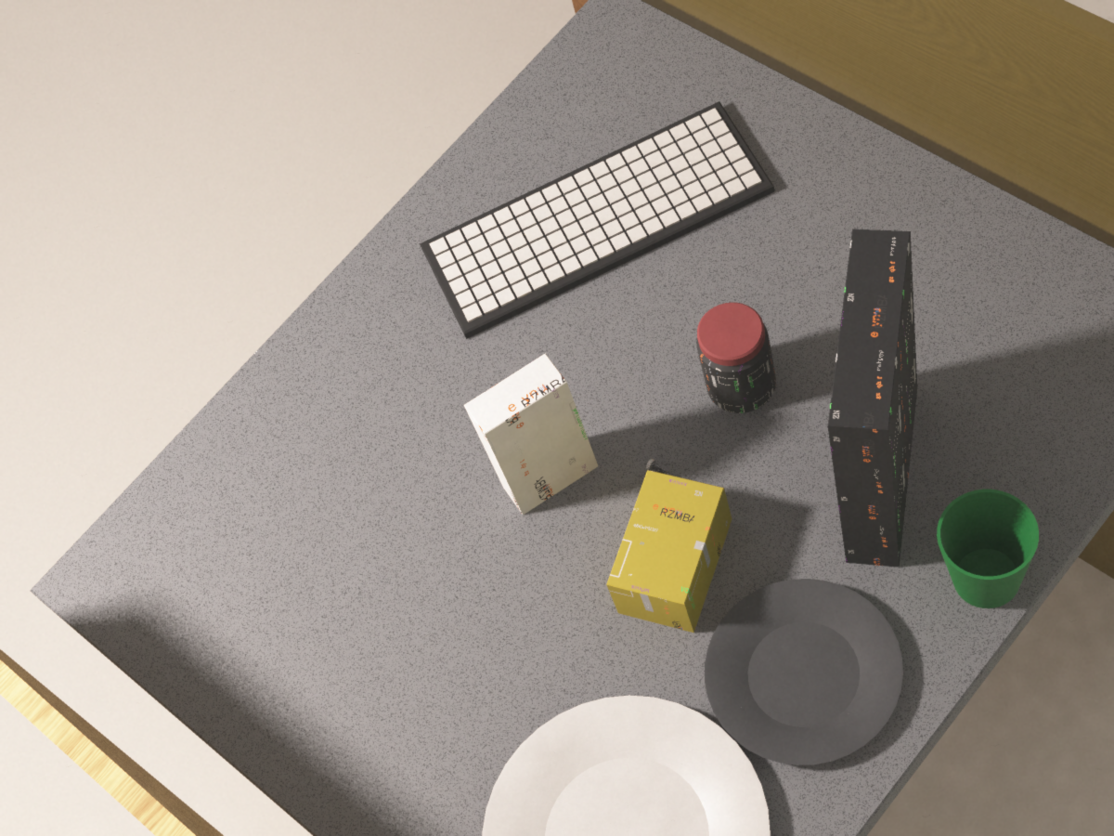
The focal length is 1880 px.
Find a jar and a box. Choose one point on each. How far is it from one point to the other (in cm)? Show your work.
Jar: pixel (736, 358), depth ≈ 176.2 cm
Box: pixel (669, 551), depth ≈ 172.1 cm
Difference in the image plane ≈ 18.9 cm
Depth difference = 176.2 - 172.1 = 4.1 cm
Total distance = √(difference in the image plane² + depth difference²) = √(18.9² + 4.1²) = 19.3 cm
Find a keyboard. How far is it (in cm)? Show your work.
Pixel: (595, 218)
Edges: (443, 291), (748, 145)
Size in the image = √((748 - 443)² + (291 - 145)²) = 338 px
Actual size ≈ 35.7 cm
Distance from the camera = focal length × actual size / size in the image = 1880 × 35.7 / 338 = 198.6 cm
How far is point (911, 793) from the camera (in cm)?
246.3
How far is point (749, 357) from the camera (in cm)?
176.7
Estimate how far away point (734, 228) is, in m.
1.959
